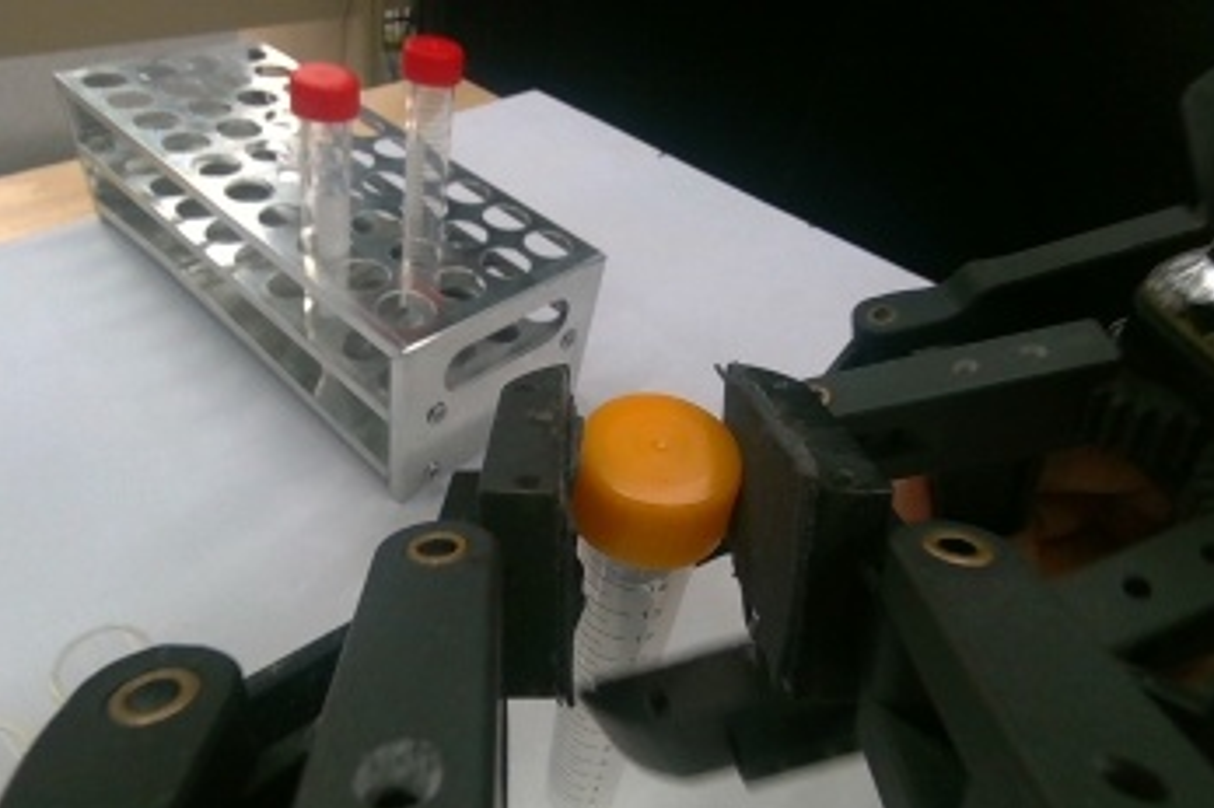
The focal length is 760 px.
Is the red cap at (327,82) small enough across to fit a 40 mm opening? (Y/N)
Y
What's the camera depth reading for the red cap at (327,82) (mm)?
227
